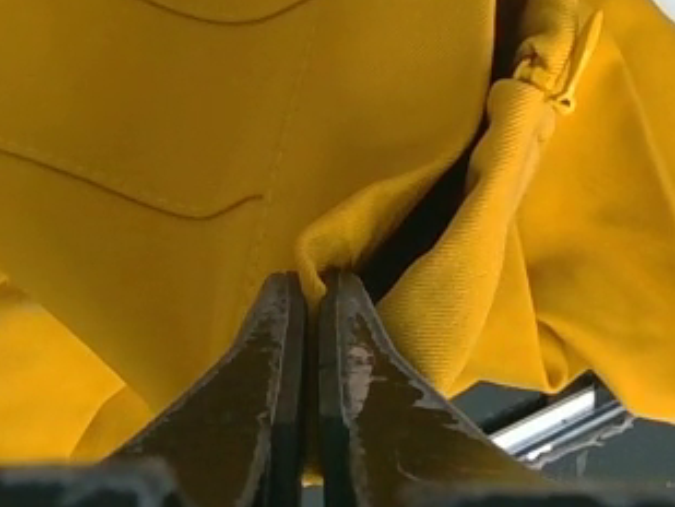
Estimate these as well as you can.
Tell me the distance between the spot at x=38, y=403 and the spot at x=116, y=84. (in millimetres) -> Estimated: 89 mm.
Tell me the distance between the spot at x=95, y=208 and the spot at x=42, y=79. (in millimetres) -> Estimated: 35 mm.
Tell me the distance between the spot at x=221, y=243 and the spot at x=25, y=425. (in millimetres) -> Estimated: 74 mm.
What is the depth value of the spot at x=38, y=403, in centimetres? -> Its depth is about 25.7 cm.
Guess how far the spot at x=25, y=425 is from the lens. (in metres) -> It's about 0.257 m away.
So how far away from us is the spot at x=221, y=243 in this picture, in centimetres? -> The camera is 24.4 cm from the spot at x=221, y=243.
